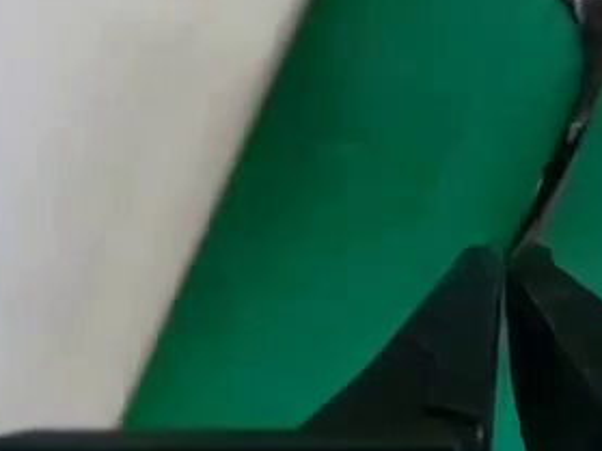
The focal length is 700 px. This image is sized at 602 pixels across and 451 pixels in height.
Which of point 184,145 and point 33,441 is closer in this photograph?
point 33,441

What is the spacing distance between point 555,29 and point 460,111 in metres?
0.03

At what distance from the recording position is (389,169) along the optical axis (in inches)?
5.72

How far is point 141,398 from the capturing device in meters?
0.17

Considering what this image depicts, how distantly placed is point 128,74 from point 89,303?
5.2cm

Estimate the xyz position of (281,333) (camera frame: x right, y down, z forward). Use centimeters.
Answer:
(-0.3, 2.4, 16.2)

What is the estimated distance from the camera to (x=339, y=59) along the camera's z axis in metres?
0.14

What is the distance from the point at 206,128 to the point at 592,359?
10.4cm

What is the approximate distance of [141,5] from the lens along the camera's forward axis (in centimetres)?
14.8

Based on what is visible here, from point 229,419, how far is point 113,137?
6.8 centimetres

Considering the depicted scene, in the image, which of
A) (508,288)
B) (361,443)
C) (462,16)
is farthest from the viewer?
(462,16)

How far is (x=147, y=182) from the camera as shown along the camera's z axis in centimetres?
15.9

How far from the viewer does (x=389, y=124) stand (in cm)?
14.3

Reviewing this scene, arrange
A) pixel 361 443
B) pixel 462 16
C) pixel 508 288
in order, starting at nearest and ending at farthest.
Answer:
pixel 361 443 < pixel 508 288 < pixel 462 16

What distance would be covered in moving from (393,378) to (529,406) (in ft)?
0.09

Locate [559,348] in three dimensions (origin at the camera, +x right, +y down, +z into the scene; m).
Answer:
(0.027, 0.013, 0.070)

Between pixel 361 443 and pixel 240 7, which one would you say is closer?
pixel 361 443

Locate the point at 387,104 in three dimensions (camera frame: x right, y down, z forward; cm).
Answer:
(1.8, -2.5, 14.2)

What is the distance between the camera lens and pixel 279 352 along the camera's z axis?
16.3 cm

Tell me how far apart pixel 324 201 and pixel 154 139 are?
38mm

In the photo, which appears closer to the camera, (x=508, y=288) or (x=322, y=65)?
(x=508, y=288)

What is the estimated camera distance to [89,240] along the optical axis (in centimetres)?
16.5

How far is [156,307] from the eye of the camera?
16.7 cm
